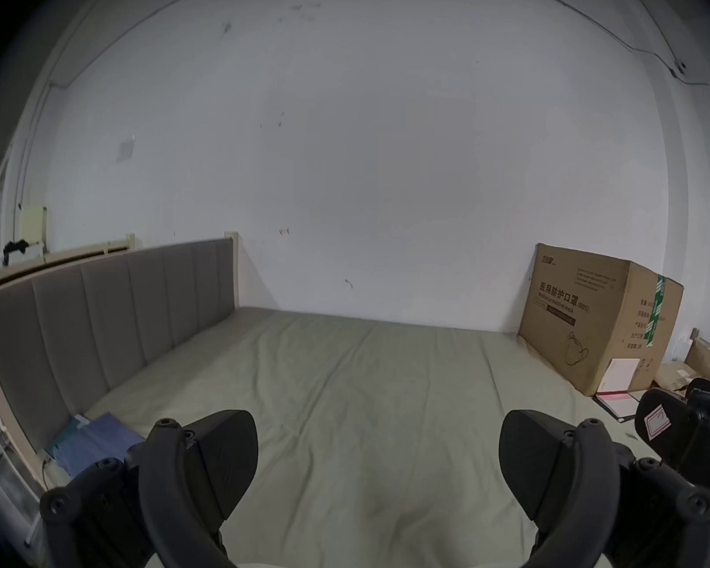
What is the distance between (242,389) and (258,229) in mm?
822

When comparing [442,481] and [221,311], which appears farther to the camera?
[221,311]

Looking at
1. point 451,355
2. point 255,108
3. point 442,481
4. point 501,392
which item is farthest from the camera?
point 255,108

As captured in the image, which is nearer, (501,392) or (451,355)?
(501,392)

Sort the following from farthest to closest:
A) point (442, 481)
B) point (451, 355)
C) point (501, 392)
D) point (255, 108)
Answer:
point (255, 108), point (451, 355), point (501, 392), point (442, 481)

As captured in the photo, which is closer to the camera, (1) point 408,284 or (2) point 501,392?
(2) point 501,392

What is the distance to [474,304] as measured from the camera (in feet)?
3.76

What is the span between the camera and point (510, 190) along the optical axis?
1.00 m

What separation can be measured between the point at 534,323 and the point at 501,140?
0.91 metres

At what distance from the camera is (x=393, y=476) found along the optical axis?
14.50 inches

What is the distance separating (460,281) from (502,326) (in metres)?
0.35

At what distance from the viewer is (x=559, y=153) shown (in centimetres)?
90.2

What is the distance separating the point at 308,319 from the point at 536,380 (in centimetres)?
97.4

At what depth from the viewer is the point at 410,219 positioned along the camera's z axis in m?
1.09

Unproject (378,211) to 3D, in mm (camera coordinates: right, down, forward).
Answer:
(103, -331, 1103)

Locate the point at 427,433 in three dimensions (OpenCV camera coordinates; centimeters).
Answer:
(15.7, 33.5, 48.0)

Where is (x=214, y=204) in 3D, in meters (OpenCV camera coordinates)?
(-0.748, -0.424, 1.167)

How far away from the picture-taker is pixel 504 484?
1.038ft

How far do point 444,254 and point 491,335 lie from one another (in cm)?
46.4

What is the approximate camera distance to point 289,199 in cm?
113.0

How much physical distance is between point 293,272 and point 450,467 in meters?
1.04

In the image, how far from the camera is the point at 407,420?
0.53 meters

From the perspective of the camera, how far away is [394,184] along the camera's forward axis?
3.506ft
